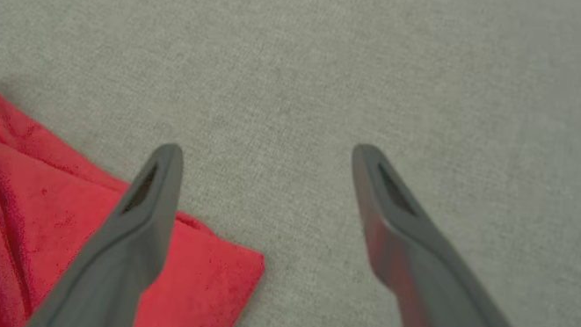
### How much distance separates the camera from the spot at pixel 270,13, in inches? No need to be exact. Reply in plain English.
The depth is 12 inches.

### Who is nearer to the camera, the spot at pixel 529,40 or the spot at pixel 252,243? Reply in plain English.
The spot at pixel 252,243.

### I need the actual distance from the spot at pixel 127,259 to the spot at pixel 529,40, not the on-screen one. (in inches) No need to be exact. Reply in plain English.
The distance is about 13 inches.

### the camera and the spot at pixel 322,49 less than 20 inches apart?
yes

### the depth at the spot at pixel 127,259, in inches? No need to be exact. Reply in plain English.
Estimated at 3 inches.

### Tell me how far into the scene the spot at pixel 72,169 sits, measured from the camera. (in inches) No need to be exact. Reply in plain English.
Close to 10 inches.

